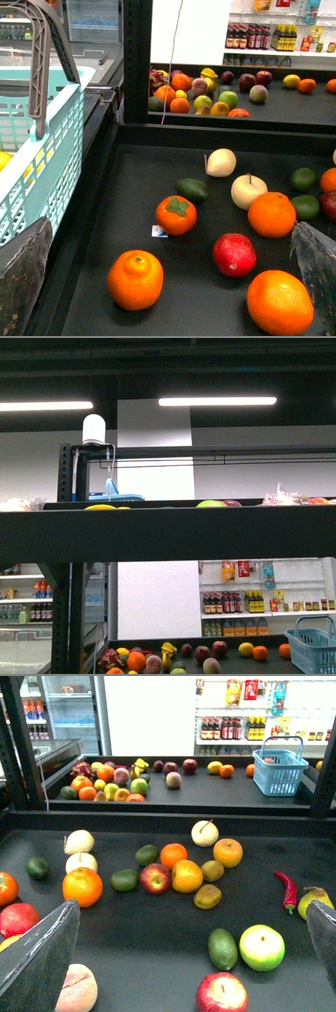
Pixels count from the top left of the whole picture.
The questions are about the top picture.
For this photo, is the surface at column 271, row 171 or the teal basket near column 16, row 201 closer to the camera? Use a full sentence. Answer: Between the teal basket near column 16, row 201 and the surface at column 271, row 171, the nearer to the camera turns out to be the teal basket near column 16, row 201.
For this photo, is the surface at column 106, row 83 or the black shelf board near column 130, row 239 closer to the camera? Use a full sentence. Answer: Between the black shelf board near column 130, row 239 and the surface at column 106, row 83, the nearer to the camera turns out to be the black shelf board near column 130, row 239.
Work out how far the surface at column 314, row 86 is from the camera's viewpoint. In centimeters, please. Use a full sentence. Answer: The surface at column 314, row 86 sits 154.7 cm from the camera.
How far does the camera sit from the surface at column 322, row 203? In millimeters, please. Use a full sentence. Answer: Relative to the camera, the surface at column 322, row 203 sits at a depth of 742 mm.
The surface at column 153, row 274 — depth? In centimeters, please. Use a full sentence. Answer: From the lens, the surface at column 153, row 274 is about 48.0 cm away.
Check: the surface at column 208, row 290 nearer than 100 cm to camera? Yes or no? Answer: Yes.
